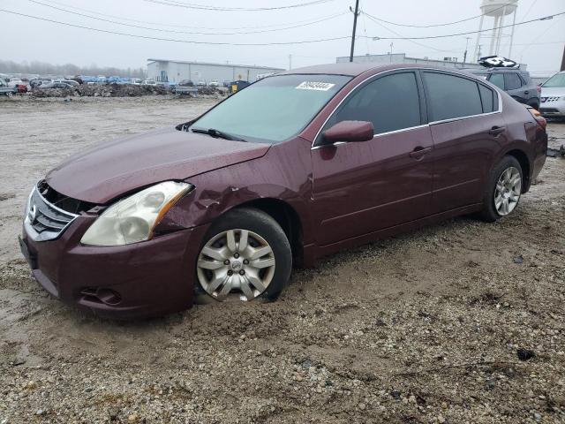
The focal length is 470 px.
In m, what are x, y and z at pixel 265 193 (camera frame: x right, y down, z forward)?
(-0.11, -0.12, 3.00)

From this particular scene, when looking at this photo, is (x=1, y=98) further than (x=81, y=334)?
Yes

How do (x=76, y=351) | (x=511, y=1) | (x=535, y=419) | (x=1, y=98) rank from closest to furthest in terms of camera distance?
(x=535, y=419) < (x=76, y=351) < (x=1, y=98) < (x=511, y=1)

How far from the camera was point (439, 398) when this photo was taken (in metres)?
2.26

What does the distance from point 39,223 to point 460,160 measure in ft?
11.2

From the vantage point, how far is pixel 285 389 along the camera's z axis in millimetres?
2342

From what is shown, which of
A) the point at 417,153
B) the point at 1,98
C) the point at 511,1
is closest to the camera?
the point at 417,153

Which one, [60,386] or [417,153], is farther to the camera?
[417,153]

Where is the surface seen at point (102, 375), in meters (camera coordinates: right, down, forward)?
(-0.94, 0.86, 2.45)

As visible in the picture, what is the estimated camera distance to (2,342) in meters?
2.74

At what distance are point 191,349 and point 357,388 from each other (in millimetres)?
952

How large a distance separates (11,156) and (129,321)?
25.3ft

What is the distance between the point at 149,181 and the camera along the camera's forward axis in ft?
9.00

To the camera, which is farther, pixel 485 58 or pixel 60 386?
pixel 485 58

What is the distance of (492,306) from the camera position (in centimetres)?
317

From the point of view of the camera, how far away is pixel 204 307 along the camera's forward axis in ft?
9.66

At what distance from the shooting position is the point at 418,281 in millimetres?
3586

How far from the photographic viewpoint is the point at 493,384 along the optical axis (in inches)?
92.9

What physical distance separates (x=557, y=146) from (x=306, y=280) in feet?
30.9

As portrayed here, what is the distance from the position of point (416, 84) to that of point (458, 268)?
161 centimetres

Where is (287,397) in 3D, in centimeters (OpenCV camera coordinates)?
(2, 91, 229)

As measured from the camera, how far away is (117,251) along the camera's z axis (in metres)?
2.58

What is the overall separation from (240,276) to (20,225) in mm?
3128
